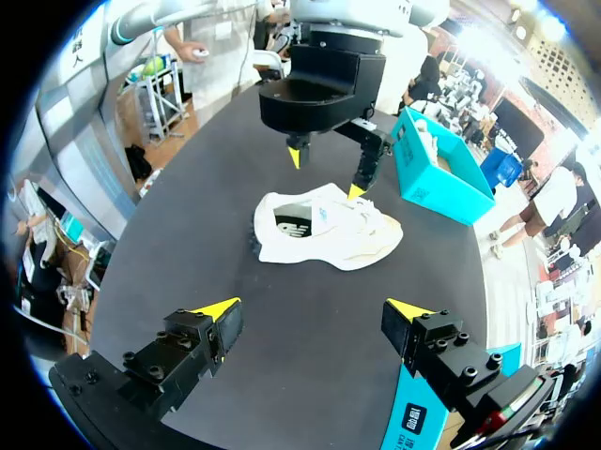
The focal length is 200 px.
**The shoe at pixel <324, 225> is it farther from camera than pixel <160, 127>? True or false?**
False.

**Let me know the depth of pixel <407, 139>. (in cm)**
Approximately 52.2 cm.

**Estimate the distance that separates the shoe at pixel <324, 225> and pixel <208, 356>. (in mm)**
Approximately 249 mm.

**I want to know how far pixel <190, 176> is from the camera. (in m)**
Approximately 0.401 m.

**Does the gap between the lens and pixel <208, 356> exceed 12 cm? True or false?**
False.

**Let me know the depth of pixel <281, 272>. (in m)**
Approximately 0.342 m.

